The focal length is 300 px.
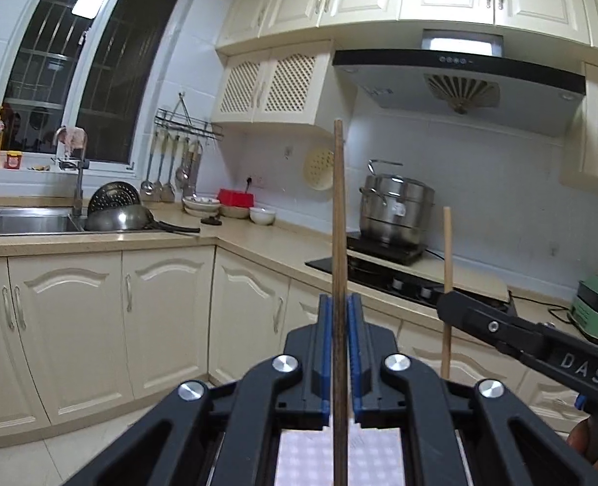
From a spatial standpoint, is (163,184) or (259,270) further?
(163,184)

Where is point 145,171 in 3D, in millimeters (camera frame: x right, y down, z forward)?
(-834, -368, 1450)

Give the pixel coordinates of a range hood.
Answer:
(457,81)

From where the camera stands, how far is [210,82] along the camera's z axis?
1567 millimetres

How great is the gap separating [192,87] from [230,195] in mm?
677

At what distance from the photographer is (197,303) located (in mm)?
1247

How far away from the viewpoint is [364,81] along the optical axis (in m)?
1.10

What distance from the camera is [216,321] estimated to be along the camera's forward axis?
1.29 meters

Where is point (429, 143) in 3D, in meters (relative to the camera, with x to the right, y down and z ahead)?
(0.597, -0.461, 1.254)

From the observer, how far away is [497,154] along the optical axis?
1.07 meters

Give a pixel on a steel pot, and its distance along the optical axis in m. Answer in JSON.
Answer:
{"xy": [396, 206], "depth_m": 1.010}

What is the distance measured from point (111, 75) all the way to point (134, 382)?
4.733 ft

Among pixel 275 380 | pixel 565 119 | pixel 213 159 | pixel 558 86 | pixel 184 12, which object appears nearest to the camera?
pixel 275 380

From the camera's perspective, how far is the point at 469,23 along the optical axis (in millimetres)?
721

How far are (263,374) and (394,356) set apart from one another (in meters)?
0.04

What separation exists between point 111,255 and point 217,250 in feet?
1.54

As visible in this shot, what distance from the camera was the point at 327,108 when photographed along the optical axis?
1.29 m

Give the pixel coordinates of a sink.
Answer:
(29, 221)

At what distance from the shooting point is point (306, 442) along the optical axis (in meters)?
0.39

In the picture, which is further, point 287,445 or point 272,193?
point 272,193

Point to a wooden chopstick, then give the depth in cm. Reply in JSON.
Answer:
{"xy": [340, 219], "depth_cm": 15.6}
